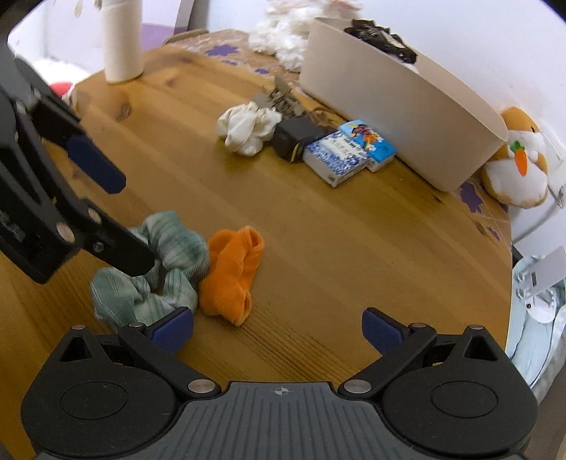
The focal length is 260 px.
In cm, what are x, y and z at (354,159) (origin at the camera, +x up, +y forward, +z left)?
(9.3, 26.1, -7.8)

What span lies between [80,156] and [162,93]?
0.728 feet

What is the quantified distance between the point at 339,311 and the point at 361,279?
1.51 inches

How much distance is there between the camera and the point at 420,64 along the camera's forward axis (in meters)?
0.337

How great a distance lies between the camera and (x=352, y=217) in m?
0.250

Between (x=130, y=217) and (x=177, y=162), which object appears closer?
(x=130, y=217)

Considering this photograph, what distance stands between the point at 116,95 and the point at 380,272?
414 mm

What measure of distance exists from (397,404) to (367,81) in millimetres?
330

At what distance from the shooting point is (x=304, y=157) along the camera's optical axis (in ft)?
0.870

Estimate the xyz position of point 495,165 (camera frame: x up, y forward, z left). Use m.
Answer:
(0.140, 0.318, -0.360)

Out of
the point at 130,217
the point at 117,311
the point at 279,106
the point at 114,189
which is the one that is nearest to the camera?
the point at 117,311

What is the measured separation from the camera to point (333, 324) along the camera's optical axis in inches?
7.49

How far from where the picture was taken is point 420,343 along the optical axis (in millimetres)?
74

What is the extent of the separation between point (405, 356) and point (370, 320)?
48 millimetres

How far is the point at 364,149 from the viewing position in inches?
10.97

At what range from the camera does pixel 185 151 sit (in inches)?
9.75

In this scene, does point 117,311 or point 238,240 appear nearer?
point 117,311

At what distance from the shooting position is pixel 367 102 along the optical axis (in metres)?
0.287

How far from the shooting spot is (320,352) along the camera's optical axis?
0.178 m

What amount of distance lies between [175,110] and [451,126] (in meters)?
0.329

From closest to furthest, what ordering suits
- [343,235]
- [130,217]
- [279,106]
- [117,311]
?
[117,311], [130,217], [343,235], [279,106]

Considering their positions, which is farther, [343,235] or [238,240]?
[343,235]

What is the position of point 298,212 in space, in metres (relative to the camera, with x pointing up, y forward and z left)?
(0.033, 0.237, -0.016)
